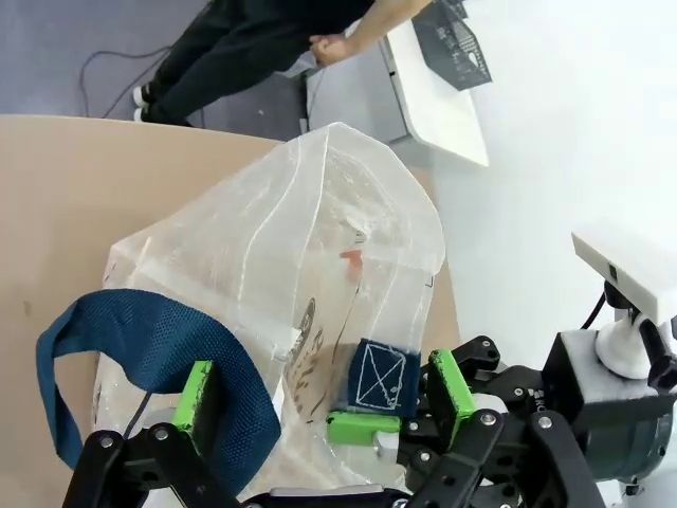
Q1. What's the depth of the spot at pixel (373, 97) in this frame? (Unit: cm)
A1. It's roughly 165.4 cm from the lens.

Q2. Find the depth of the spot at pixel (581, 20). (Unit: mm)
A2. 1006 mm or so.

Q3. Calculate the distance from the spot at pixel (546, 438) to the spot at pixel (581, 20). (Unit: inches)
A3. Estimated: 61.3 in.

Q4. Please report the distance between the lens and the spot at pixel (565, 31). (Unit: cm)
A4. 106.1 cm or so.

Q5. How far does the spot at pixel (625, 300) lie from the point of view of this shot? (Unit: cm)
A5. About 12.6 cm from the camera.

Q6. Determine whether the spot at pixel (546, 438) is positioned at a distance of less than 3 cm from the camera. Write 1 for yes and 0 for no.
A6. 0

